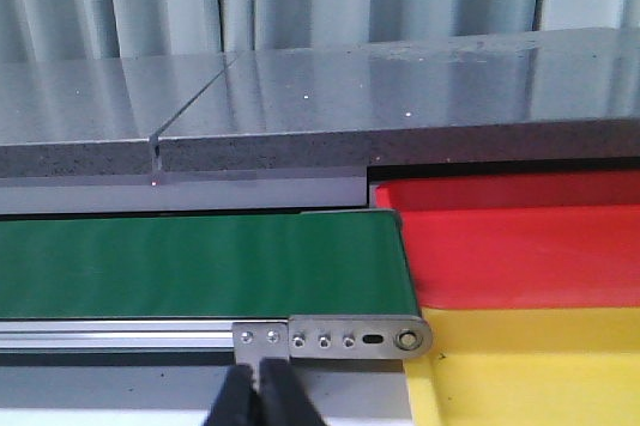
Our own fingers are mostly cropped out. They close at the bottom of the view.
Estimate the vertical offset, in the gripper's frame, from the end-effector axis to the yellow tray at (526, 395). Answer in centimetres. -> 14.2 cm down
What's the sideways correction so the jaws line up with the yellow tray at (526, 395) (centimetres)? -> 16.3 cm to the right
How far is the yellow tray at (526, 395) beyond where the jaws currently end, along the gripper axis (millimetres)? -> around 212 mm
